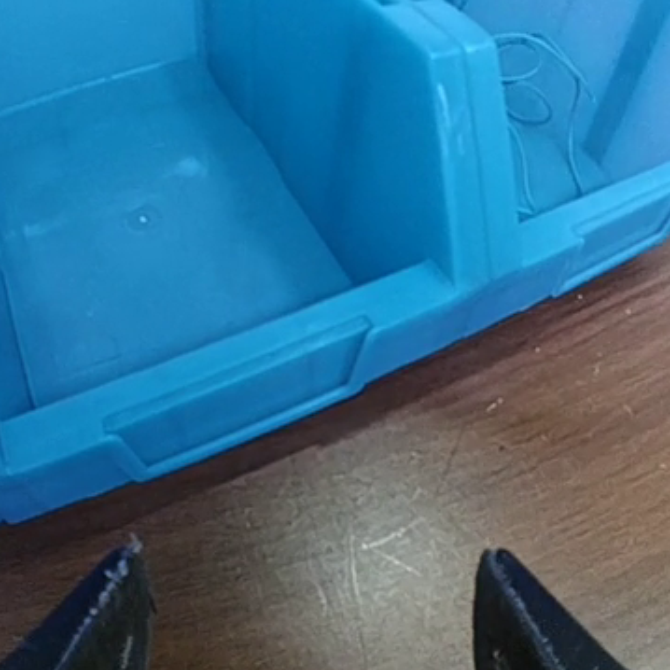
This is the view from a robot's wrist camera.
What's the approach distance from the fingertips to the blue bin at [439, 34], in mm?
104mm.
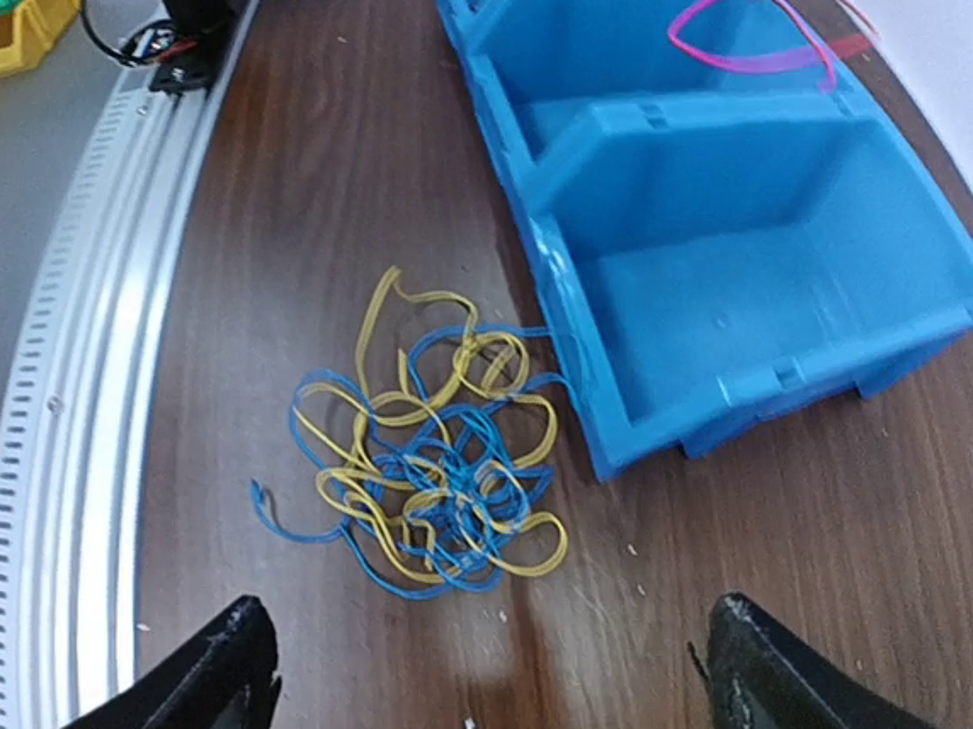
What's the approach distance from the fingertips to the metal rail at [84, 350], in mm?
229mm.
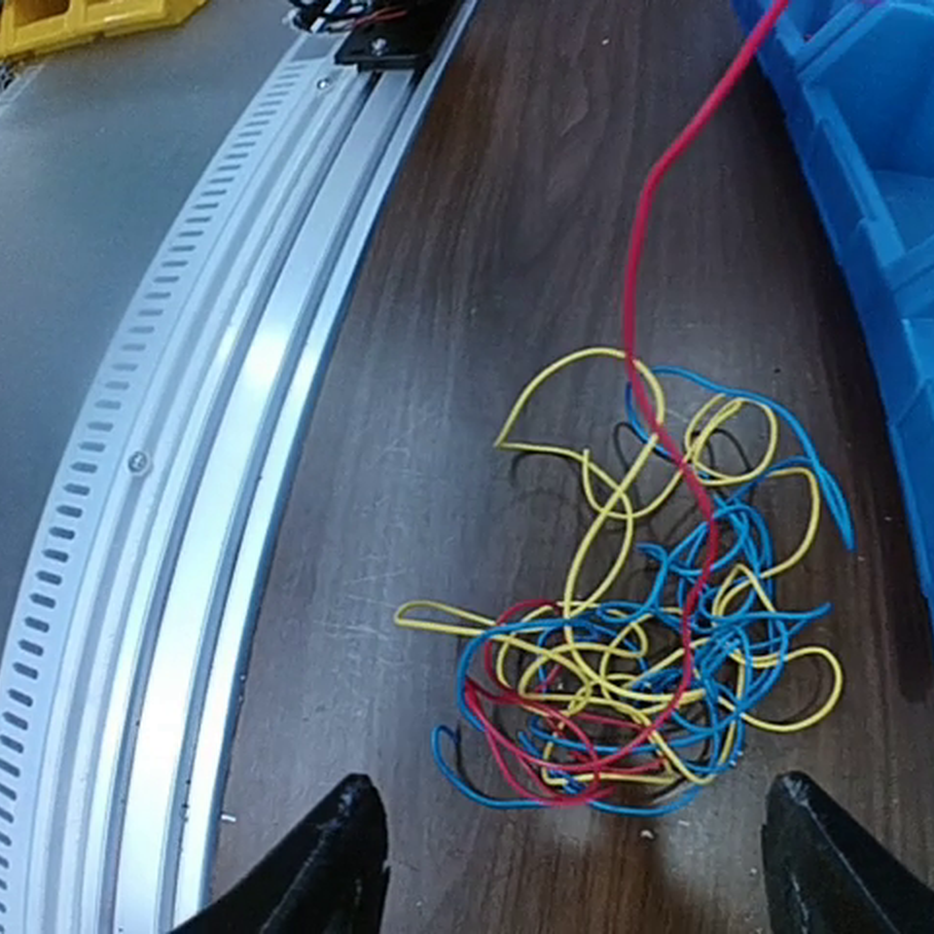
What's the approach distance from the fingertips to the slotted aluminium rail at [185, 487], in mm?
164mm.
